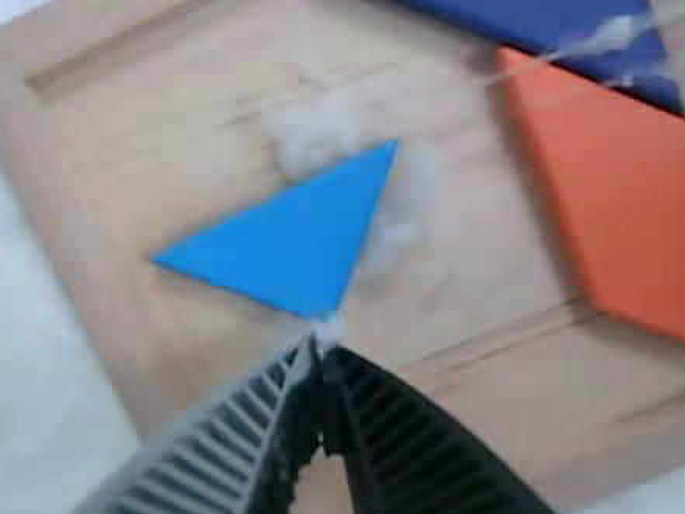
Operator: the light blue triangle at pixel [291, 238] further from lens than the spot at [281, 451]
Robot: yes
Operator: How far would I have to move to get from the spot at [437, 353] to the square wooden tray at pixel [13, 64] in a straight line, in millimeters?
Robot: 90 millimeters
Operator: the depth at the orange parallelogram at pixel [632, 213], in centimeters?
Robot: 11.8 centimeters
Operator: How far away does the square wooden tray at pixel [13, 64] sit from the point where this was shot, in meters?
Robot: 0.120 meters
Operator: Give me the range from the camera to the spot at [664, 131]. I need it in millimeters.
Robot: 115 millimeters
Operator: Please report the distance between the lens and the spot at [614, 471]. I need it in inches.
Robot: 5.2 inches
